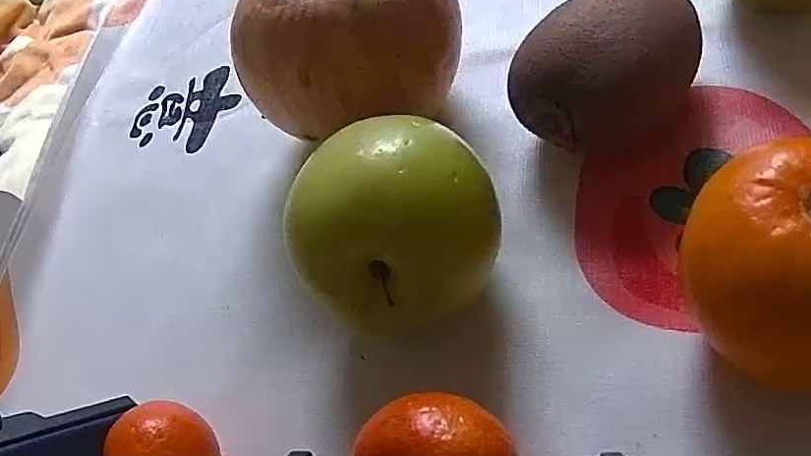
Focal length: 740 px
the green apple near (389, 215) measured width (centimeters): 5.4
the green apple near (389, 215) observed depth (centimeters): 17.1
